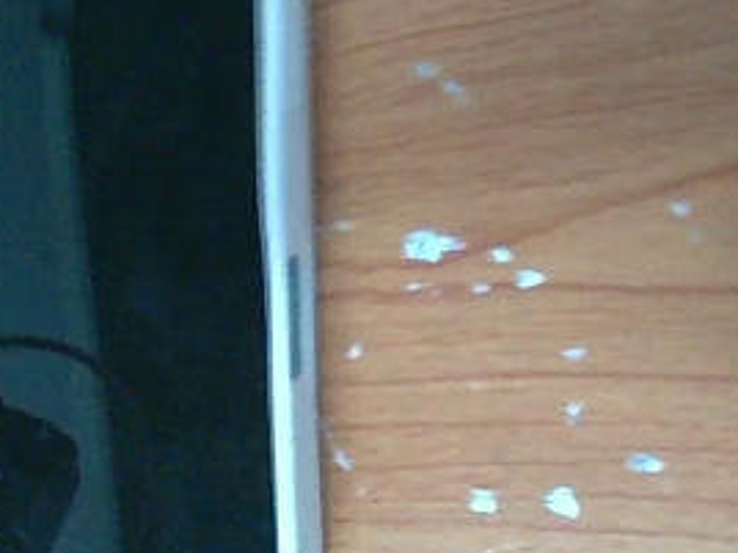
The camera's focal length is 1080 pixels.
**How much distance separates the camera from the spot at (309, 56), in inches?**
approx. 6.9 in

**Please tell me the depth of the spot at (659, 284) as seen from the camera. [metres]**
approx. 0.155 m

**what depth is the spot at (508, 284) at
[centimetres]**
approx. 16.4 cm

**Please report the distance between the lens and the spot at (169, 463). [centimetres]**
approx. 17.5 cm

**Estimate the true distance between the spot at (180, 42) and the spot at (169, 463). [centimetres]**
approx. 6.8 cm

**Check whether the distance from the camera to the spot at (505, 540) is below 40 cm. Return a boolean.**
true

